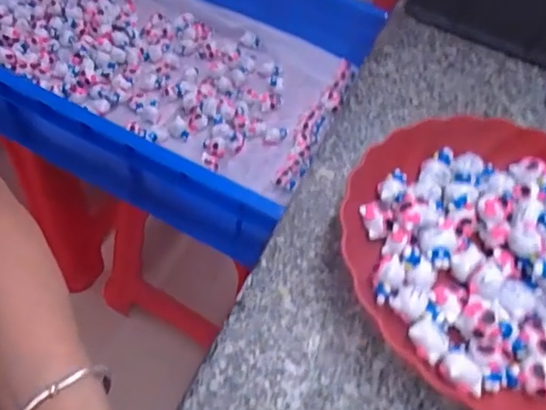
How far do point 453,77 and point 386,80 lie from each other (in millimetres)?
68

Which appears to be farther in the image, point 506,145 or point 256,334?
point 506,145

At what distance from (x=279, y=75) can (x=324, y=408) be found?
57.6cm

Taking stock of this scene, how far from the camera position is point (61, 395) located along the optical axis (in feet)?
0.916

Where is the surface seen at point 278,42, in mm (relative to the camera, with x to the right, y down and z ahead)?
(8, -268, 884)

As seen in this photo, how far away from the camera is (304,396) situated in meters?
0.361

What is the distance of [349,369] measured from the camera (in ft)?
1.233

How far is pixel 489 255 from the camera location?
0.417 metres

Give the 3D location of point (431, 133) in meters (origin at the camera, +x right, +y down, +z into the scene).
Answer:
(0.129, -0.059, 0.452)

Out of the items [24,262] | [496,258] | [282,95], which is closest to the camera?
[24,262]

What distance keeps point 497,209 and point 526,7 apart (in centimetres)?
25.8

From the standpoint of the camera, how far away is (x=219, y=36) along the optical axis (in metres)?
0.863

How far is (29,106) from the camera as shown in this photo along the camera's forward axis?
2.144 ft

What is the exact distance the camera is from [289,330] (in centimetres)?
38.6

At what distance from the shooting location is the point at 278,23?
885mm

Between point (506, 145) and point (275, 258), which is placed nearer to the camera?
point (275, 258)

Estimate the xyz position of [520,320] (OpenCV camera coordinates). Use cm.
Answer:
(16.8, 7.8, 39.0)

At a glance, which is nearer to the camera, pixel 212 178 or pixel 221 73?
pixel 212 178

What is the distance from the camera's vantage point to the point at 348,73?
815 mm

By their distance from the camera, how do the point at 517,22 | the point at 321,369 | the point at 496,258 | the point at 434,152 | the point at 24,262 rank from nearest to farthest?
the point at 24,262, the point at 321,369, the point at 496,258, the point at 434,152, the point at 517,22

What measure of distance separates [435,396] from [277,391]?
4.13 inches

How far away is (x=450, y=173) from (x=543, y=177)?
6.8cm

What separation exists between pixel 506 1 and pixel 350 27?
0.951ft
